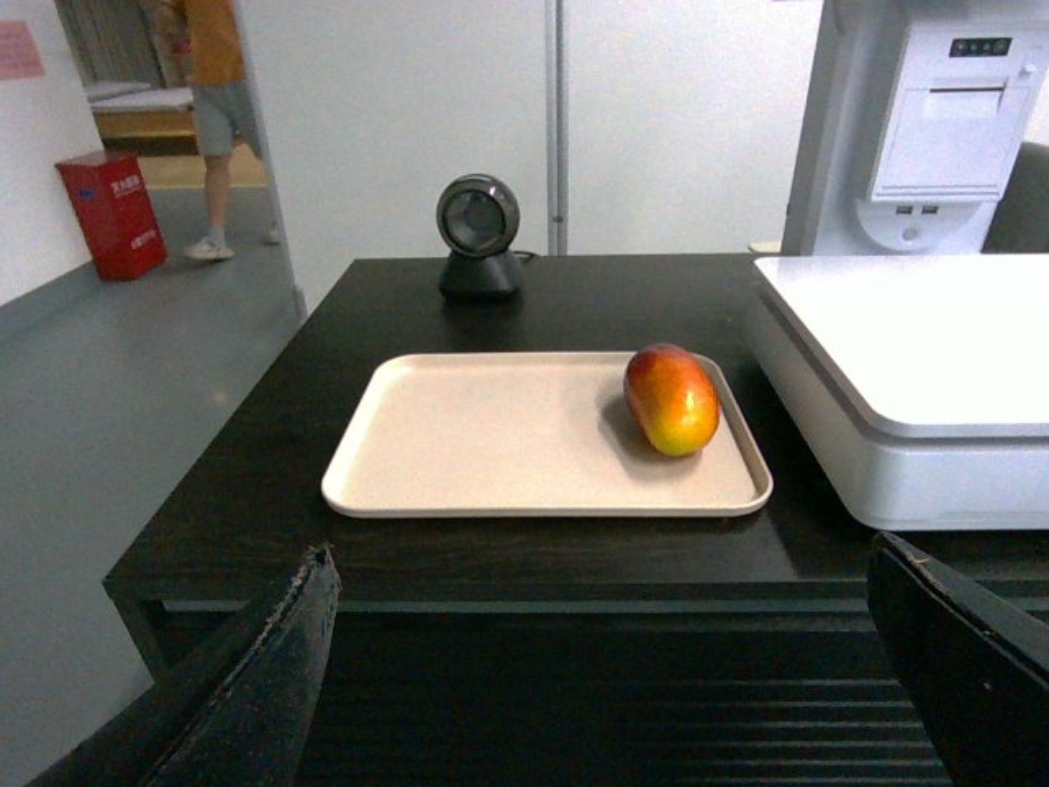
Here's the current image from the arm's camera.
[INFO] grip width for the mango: 0.062m.
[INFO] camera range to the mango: 0.457m.
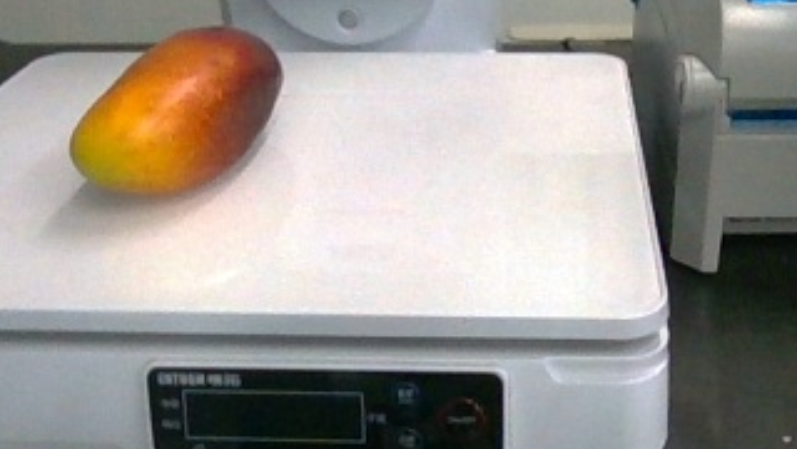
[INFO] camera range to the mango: 0.416m.
